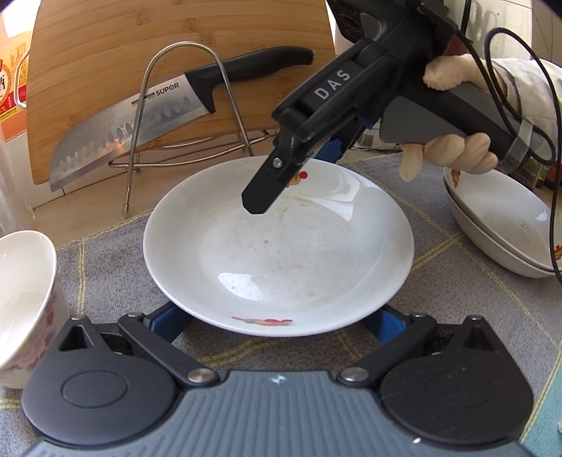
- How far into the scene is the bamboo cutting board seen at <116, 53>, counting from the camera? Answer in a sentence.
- Relative to the camera, the bamboo cutting board seen at <116, 53> sits at a depth of 6.6 inches.
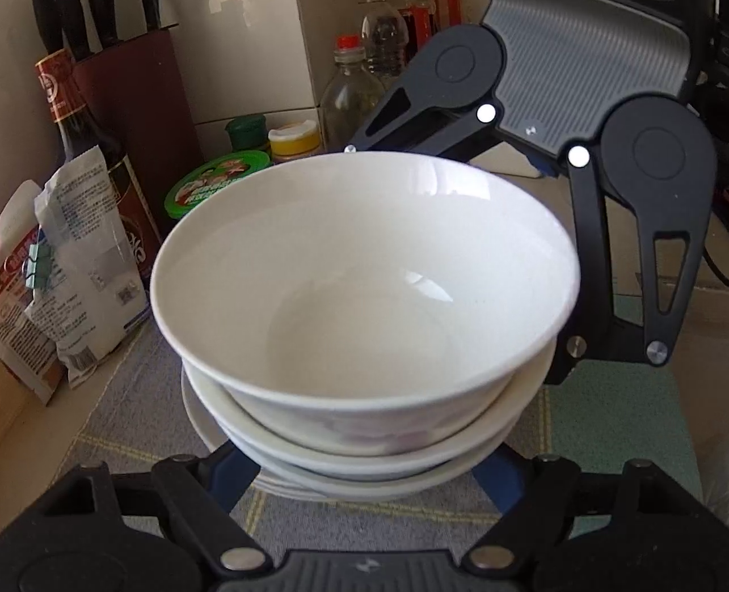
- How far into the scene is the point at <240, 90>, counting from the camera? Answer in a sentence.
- Relative to the camera, the point at <240, 90> sits at a depth of 15.3 inches.
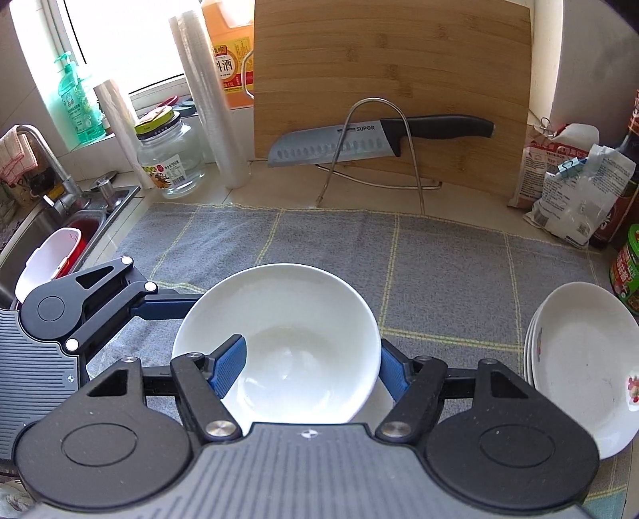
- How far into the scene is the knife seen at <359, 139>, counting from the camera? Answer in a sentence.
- Relative to the camera, the knife seen at <359, 139> sits at a depth of 12.7 inches.
